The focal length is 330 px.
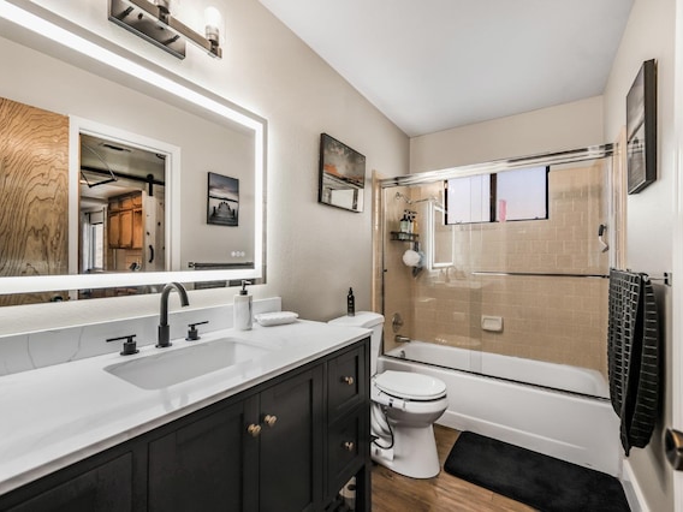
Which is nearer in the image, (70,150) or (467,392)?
(70,150)

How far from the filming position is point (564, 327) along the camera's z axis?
264cm

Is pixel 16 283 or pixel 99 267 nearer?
pixel 16 283

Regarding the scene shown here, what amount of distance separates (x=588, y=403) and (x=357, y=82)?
2.57 meters

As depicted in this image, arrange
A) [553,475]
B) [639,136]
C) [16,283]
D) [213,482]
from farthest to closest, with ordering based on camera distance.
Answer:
[553,475], [639,136], [16,283], [213,482]

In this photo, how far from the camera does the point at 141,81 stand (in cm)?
127

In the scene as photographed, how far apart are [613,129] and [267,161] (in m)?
2.25

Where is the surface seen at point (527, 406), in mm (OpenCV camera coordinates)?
(1182, 960, 2119)

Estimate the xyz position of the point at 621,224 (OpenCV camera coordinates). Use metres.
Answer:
(1.67, -0.19, 1.99)

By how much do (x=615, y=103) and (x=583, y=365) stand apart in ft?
6.05

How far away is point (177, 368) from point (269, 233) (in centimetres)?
82

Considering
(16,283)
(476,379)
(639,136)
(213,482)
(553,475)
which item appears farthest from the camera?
(476,379)

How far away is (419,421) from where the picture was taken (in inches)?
71.7

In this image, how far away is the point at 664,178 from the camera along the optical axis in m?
1.21

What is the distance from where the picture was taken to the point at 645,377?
1.19 metres

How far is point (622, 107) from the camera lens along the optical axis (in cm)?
191

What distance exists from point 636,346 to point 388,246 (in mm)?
1916

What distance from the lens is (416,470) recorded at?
6.06ft

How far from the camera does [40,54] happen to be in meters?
1.02

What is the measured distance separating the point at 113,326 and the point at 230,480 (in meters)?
0.66

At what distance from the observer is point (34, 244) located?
1005mm

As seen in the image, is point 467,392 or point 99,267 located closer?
point 99,267

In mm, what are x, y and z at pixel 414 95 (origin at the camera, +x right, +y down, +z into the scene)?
(572, -1265, 2614)
